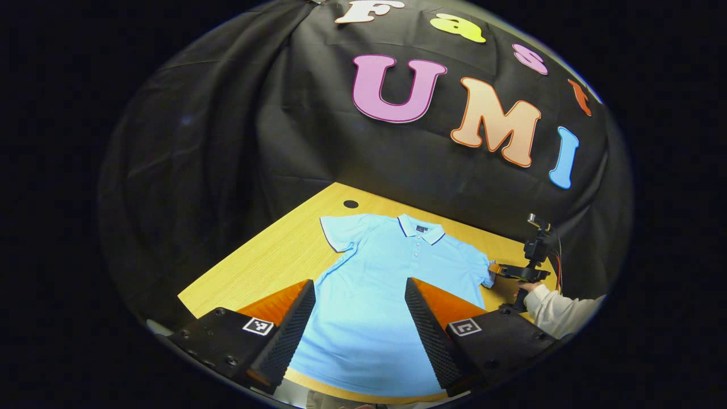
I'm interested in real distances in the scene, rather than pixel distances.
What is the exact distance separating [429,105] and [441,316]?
62.1 cm

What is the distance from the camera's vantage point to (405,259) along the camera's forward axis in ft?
1.433

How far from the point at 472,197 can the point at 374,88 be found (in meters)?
0.559

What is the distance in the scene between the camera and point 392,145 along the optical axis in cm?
59.3

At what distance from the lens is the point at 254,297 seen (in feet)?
0.882

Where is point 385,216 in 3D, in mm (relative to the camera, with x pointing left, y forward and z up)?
(-69, 585, -27)

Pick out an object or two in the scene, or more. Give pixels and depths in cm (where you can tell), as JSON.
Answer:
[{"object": "wooden table", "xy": [272, 261], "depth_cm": 35.9}, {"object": "light blue shirt", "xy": [392, 295], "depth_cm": 33.8}, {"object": "pale sleeve", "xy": [559, 312]}]

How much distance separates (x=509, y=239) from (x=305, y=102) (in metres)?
1.041

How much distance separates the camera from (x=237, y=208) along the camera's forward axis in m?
0.683

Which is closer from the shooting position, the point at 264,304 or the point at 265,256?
the point at 264,304

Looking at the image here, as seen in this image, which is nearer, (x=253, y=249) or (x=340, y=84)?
(x=253, y=249)

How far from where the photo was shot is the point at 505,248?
1.678 feet

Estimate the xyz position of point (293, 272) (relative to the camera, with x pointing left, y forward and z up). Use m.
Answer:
(0.153, 0.348, -0.155)

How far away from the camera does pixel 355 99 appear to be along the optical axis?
53.7 centimetres

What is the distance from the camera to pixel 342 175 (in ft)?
2.365

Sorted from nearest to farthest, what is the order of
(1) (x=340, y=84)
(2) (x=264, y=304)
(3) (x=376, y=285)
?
(2) (x=264, y=304)
(3) (x=376, y=285)
(1) (x=340, y=84)

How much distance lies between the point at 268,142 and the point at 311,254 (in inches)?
23.29

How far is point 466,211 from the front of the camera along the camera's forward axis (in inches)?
24.11
